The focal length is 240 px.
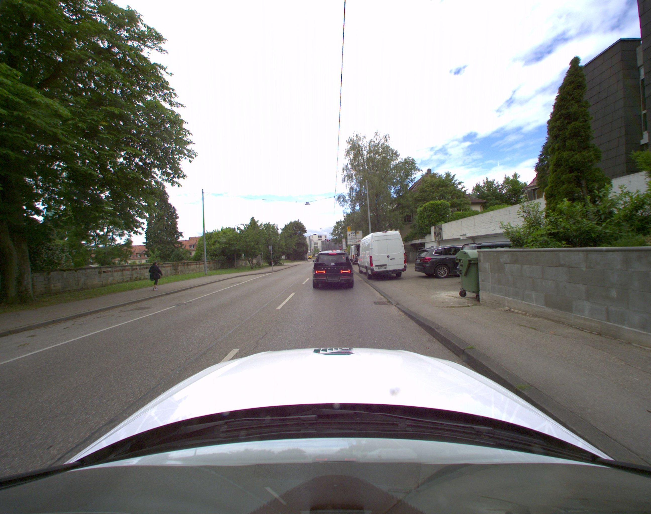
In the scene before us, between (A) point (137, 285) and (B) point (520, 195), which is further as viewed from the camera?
(A) point (137, 285)

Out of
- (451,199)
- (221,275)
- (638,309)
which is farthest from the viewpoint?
(451,199)

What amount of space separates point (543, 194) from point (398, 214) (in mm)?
25855

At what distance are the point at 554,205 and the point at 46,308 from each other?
16.8 metres

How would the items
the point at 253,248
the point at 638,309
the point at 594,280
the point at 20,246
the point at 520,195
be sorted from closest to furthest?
the point at 638,309
the point at 594,280
the point at 520,195
the point at 20,246
the point at 253,248

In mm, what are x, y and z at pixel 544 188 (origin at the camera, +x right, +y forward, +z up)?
(5785, 6568, 1795)

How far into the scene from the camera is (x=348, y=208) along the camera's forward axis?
3230 cm

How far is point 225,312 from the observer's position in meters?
6.84

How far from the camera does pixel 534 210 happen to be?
6.70m

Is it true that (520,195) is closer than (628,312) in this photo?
No

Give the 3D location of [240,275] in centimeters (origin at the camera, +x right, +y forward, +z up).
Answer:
(-839, 2288, -185)

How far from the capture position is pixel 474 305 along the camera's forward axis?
620 centimetres

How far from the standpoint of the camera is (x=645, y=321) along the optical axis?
3067 millimetres

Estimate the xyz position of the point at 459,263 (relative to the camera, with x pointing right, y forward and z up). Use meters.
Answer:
(3.98, 7.49, -0.23)

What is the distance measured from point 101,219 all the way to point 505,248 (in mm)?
19510

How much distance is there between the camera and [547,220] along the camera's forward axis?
595 centimetres

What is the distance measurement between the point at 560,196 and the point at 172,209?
6566 cm

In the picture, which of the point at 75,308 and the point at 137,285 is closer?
the point at 75,308

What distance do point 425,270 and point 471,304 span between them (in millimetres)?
6171

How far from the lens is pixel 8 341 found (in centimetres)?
562

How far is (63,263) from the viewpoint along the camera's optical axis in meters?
14.2

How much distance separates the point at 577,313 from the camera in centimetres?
392

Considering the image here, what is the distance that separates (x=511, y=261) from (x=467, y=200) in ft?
90.5
